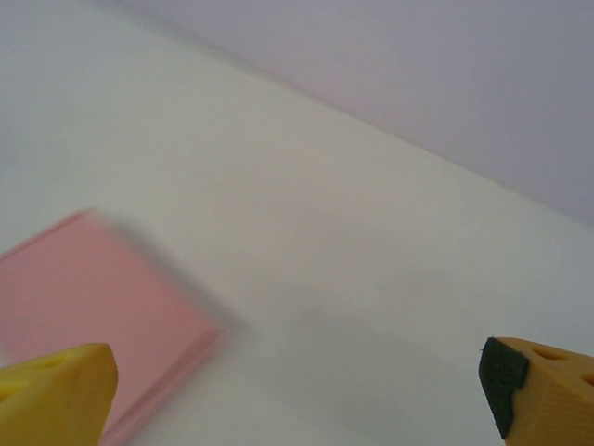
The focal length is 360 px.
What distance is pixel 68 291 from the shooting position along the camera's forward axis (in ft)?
0.910

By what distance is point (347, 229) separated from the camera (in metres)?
0.384

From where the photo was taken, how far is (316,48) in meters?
0.474

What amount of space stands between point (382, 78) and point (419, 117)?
0.071 metres

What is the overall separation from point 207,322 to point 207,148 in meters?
0.203

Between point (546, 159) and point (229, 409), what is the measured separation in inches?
17.60

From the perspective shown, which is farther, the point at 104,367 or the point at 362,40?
the point at 362,40

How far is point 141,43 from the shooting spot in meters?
0.496

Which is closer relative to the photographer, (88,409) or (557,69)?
(88,409)

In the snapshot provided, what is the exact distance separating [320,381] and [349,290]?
88 mm

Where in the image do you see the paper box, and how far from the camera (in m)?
[84, 297], 0.278 m

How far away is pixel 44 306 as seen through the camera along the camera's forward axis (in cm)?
26.7

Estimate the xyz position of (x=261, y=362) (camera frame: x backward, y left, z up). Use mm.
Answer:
(-281, 29, -109)

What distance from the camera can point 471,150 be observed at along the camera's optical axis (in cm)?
47.4

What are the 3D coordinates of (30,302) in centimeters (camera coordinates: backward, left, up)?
(-26.6, 20.0, -5.9)

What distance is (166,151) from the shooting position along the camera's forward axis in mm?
388

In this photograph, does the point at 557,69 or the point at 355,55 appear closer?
the point at 557,69

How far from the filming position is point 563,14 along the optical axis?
34.1cm
